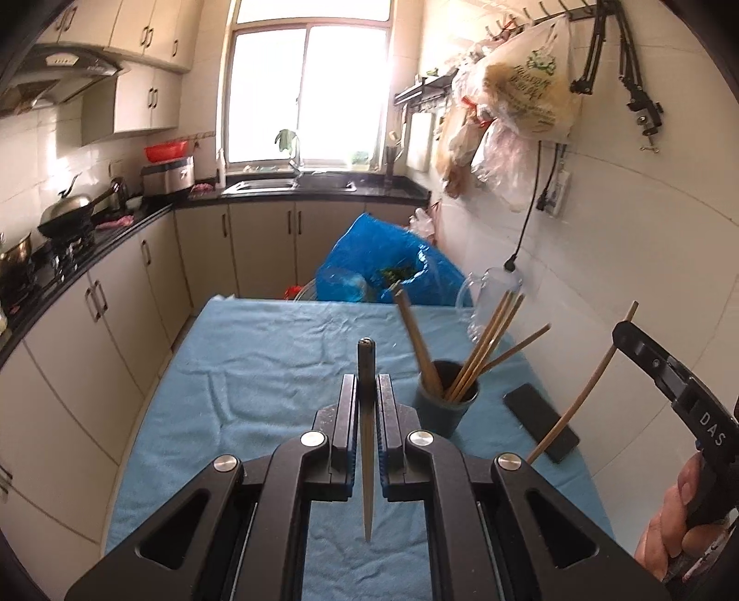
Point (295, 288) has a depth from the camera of 40.7 inches.
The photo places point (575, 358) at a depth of 20.0 inches.
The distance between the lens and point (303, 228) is 57.3 inches.
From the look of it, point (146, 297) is 42.4 inches from the camera.
